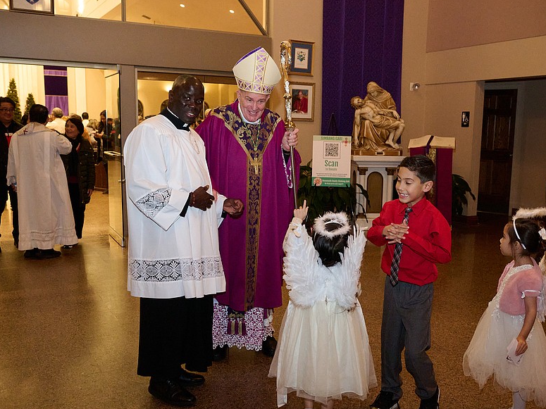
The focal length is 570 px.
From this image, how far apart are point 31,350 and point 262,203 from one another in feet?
5.88

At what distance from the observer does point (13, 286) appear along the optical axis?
537 cm

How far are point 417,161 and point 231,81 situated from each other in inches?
240

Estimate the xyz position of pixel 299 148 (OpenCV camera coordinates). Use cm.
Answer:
(41, -88, 901)

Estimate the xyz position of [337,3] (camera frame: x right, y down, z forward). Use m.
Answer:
(1.02, -3.17, 9.06)

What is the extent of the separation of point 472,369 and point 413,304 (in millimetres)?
420

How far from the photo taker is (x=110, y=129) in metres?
8.00

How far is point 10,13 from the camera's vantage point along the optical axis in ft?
22.5

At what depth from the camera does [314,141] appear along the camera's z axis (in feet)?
21.7

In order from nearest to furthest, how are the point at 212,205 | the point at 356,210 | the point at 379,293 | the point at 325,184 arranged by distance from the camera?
1. the point at 212,205
2. the point at 379,293
3. the point at 325,184
4. the point at 356,210

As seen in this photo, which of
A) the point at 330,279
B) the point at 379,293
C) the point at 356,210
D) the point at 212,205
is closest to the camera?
the point at 330,279

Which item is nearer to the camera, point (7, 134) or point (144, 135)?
point (144, 135)

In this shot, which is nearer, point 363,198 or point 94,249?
point 94,249

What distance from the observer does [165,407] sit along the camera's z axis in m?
3.01

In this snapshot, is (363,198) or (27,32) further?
(363,198)

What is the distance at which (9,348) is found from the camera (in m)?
3.84

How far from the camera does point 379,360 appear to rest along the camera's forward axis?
11.8 feet

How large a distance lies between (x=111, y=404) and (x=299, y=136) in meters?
6.58

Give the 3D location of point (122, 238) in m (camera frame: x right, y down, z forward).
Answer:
(-1.91, 0.44, 7.42)

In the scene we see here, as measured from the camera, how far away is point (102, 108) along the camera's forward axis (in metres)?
13.4

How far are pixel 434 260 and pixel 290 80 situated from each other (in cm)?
687

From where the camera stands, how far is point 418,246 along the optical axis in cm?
253

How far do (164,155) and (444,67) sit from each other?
7.81 metres
